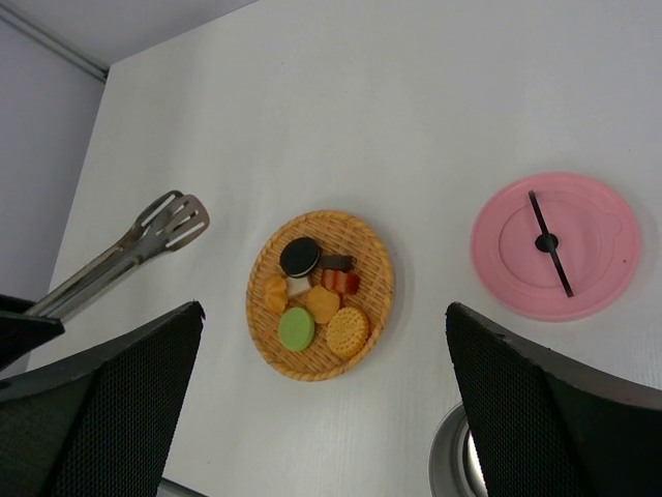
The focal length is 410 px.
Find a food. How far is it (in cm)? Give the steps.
Location: (297, 328)
Edge pixels: (281, 344), (311, 314)
Span in the image = √((311 - 281)² + (344 - 314)²) = 42 px
Real span ≈ 4.6 cm
Distance = focal length · real span / span in the image = 410 · 4.6 / 42 = 44.9 cm
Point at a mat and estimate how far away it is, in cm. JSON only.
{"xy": [372, 254], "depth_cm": 40.1}
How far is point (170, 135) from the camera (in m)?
0.67
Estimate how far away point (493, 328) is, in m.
0.12
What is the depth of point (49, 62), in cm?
81.3
